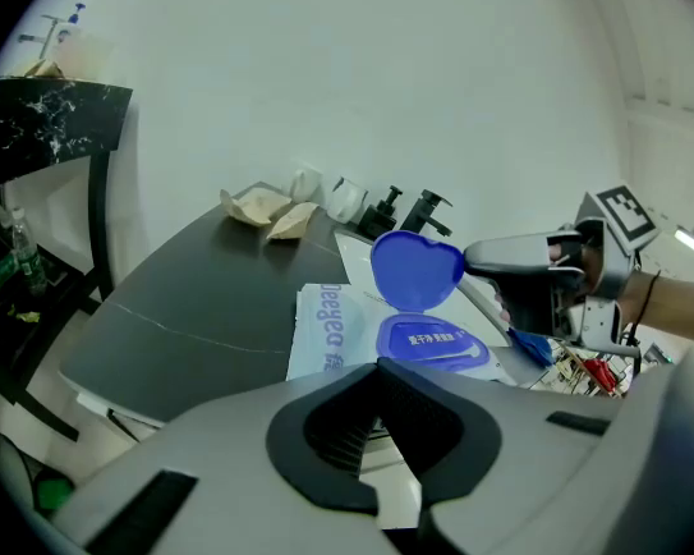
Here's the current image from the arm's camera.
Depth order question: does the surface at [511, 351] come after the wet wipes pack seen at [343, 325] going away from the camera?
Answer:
Yes
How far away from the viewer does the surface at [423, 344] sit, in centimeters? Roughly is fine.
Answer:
13 cm from the camera.
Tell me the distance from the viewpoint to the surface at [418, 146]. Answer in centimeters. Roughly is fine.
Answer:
Roughly 41 cm from the viewpoint.
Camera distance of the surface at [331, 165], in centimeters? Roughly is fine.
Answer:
Roughly 41 cm.
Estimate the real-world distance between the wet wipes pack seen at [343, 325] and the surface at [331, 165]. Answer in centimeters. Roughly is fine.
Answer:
Somewhere around 41 cm.
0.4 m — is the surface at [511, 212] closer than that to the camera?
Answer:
No
